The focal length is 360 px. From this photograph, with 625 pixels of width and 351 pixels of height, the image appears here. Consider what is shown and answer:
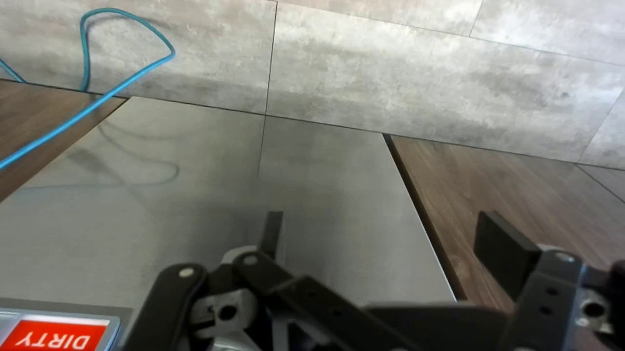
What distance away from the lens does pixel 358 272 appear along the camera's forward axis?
0.455m

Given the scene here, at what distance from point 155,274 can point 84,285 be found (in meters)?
0.067

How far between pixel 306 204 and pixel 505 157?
1.906 feet

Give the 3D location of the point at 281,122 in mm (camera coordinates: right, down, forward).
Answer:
(-77, -127, 823)

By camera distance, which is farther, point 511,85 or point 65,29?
point 511,85

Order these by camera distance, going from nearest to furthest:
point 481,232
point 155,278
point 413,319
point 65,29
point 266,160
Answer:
point 413,319 → point 481,232 → point 155,278 → point 266,160 → point 65,29

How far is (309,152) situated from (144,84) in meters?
0.492

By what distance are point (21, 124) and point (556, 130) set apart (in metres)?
1.221

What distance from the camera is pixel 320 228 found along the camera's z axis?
0.515m

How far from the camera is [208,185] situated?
0.558 meters

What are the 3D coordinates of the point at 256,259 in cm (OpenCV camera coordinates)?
(-1.8, 2.6, 11.4)

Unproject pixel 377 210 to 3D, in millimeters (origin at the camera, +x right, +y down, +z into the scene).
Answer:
(101, 54, 580)

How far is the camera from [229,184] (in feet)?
1.871

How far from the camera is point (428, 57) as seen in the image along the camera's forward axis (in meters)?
0.867

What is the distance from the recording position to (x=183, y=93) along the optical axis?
91.5cm

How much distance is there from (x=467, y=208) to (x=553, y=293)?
587 millimetres

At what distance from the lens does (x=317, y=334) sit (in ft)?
0.267

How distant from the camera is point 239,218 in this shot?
0.504 m

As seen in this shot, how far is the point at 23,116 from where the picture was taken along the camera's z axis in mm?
662

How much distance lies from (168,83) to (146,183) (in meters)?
0.452

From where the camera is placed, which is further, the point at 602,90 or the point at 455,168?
the point at 602,90

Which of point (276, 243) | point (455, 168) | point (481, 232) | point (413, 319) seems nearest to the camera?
point (413, 319)

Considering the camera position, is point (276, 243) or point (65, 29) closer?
point (276, 243)
